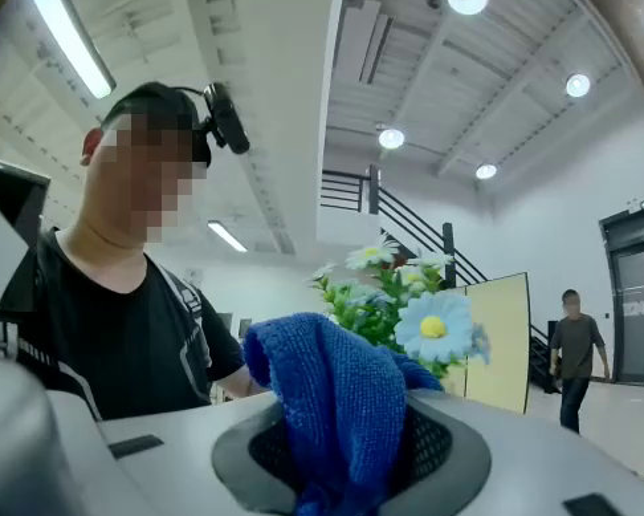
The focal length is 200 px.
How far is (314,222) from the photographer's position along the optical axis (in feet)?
9.142

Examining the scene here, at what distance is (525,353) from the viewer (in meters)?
1.275

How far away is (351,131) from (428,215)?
10.682 feet

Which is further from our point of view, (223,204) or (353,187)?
(353,187)

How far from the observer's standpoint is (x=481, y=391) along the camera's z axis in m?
1.722

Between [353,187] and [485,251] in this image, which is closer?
[353,187]

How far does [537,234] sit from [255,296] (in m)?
7.416

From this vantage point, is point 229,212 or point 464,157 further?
point 464,157

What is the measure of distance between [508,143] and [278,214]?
21.459 feet

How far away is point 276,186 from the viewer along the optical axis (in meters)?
2.066

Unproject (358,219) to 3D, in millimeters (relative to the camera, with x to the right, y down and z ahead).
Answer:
(647, -706, 3585)

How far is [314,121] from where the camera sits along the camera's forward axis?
130.0 centimetres

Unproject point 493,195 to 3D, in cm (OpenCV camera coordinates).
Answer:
(556.2, -228.1, 515.3)

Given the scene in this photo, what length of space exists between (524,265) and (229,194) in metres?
6.950

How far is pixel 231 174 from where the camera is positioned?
98.34 inches

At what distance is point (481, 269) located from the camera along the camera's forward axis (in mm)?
4880

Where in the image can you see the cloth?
(330, 417)

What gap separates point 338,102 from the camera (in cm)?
445.9

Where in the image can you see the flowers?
(395, 303)
